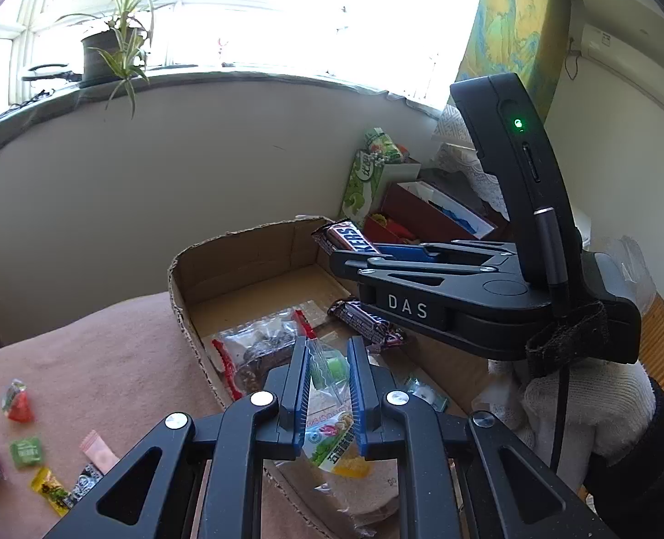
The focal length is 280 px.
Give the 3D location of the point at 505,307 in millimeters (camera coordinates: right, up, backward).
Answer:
(54, -12, -75)

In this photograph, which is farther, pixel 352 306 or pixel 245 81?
pixel 245 81

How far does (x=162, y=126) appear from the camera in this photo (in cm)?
43.6

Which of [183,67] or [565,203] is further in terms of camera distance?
[183,67]

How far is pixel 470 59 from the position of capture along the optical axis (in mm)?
731

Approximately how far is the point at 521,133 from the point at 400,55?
1956 millimetres

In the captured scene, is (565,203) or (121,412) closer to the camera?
(565,203)

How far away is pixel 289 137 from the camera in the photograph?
0.645 meters

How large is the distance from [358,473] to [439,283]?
10.4 centimetres

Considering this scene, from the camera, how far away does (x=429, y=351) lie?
0.757 ft

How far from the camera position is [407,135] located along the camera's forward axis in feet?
2.852

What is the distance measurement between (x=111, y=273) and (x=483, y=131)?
0.752 meters

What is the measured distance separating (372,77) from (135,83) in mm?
1538

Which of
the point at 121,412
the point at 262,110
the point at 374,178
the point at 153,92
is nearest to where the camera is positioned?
the point at 121,412

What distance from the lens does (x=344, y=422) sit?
13.9 cm

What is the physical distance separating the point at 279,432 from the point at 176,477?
3.3 cm

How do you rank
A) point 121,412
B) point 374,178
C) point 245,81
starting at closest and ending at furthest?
point 121,412 < point 245,81 < point 374,178

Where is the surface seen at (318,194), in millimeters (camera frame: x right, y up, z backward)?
(-39, 227, -829)

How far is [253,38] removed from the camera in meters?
0.947

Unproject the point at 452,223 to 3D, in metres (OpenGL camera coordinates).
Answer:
(0.311, 0.120, -0.679)

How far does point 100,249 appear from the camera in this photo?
19.07 inches

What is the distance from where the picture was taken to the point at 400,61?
145.3cm

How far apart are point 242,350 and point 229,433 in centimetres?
13.6
